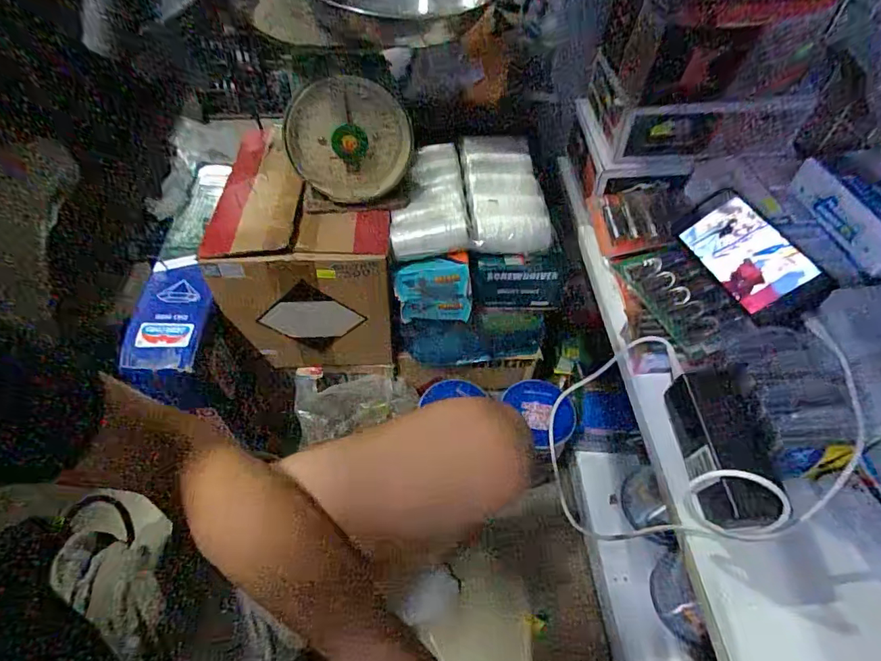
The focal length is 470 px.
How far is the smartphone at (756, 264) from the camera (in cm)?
50.1
